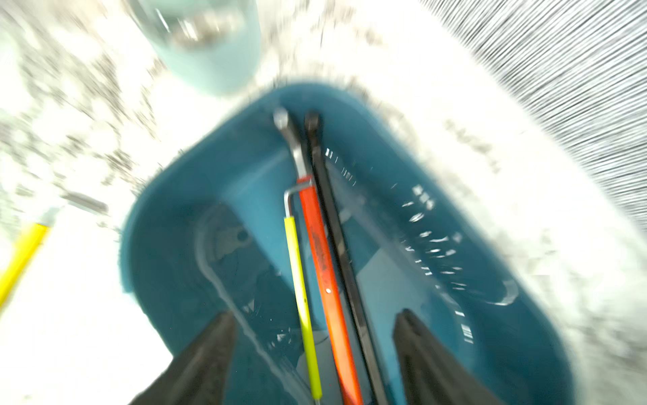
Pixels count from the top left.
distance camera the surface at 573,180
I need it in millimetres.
Close to 224 millimetres.
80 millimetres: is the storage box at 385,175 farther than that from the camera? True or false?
true
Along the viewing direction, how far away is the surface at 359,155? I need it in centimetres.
Somewhere near 16.4 centimetres.
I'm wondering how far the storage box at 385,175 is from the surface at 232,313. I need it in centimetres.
They're about 14.6 centimetres apart.
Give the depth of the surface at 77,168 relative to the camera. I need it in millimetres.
It's 179 millimetres away.
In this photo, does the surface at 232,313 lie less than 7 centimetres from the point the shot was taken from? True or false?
false
